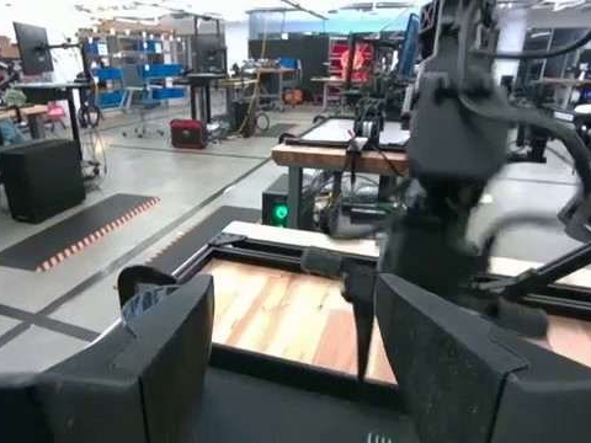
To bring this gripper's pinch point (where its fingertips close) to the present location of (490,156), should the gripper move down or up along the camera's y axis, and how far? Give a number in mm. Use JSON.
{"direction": "up", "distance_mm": 59}

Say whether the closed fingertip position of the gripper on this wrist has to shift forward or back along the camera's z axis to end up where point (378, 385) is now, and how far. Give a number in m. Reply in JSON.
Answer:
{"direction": "forward", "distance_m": 0.335}

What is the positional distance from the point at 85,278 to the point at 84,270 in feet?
0.361

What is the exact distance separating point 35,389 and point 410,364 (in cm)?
7.6

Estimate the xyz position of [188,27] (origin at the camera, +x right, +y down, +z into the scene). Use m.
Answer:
(-1.407, -2.556, 5.149)

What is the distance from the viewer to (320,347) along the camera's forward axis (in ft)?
1.752

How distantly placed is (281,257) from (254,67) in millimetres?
4953

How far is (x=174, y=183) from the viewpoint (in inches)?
148.14

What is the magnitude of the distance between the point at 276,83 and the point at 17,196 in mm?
3517

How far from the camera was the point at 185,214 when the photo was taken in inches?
121.41

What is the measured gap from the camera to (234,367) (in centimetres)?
48.3

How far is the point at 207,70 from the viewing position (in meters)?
5.091

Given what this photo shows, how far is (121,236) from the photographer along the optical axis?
2692 millimetres

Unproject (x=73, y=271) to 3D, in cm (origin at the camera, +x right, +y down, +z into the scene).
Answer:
(-131.9, 29.6, 225.6)

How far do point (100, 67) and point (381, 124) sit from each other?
4.517m

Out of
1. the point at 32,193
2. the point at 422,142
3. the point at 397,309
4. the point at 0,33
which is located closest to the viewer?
the point at 397,309

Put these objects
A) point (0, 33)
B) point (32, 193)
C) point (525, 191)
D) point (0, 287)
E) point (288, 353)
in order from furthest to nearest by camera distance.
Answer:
1. point (0, 33)
2. point (525, 191)
3. point (32, 193)
4. point (0, 287)
5. point (288, 353)

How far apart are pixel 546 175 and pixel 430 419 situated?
4731 mm

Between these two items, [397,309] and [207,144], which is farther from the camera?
[207,144]

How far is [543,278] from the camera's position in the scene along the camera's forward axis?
1.996 feet

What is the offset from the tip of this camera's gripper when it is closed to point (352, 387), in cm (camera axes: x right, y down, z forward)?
(6.2, 16.6, 34.0)

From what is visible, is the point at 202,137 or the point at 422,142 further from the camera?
the point at 202,137

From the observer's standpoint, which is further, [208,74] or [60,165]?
[208,74]

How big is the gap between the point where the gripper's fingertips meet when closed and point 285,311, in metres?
0.510

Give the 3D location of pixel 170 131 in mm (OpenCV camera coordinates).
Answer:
(-1608, -1162, 5008)

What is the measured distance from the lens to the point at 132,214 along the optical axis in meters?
3.070

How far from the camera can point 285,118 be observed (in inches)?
217.23
